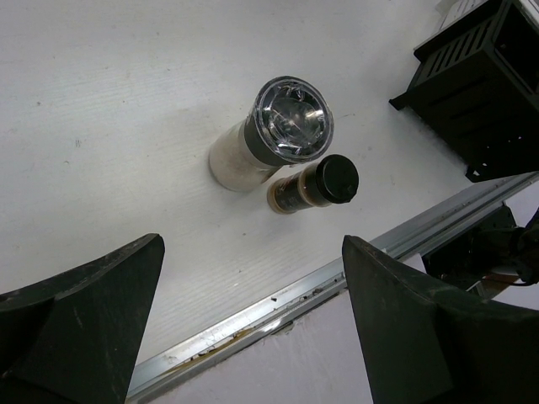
From the hand's current position, the black compartmented rack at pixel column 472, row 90 is to the right.
Depth-wise, along the approach, the black compartmented rack lies in front of the fingers by 25.6 cm.
